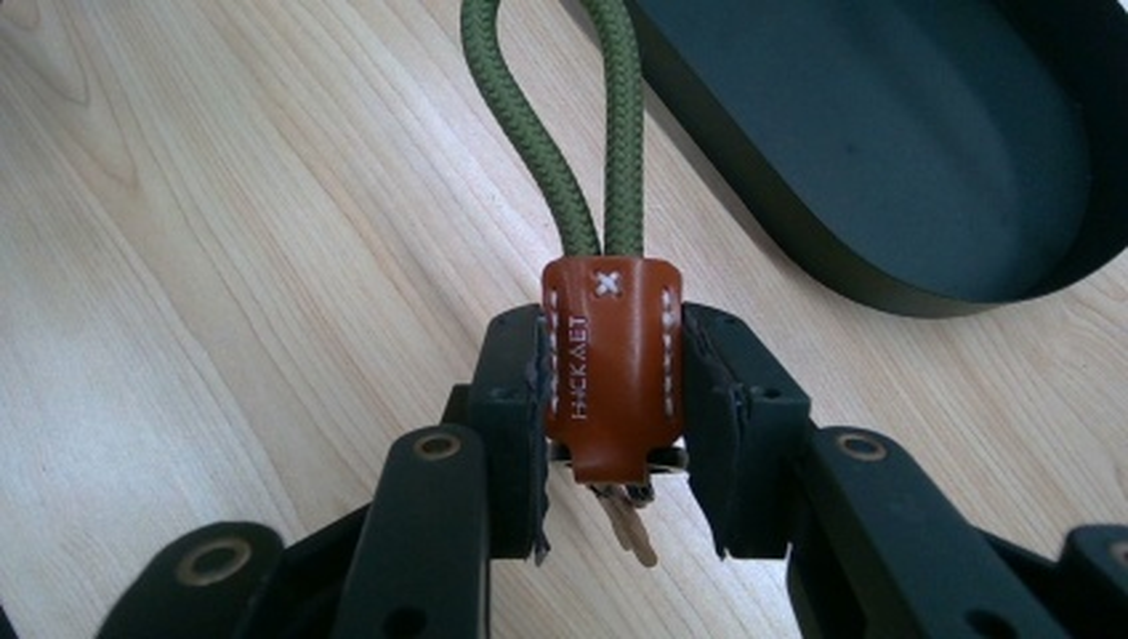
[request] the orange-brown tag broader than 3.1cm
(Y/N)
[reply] N
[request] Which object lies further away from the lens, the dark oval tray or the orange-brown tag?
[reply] the dark oval tray
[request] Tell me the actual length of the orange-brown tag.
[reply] approximately 4cm
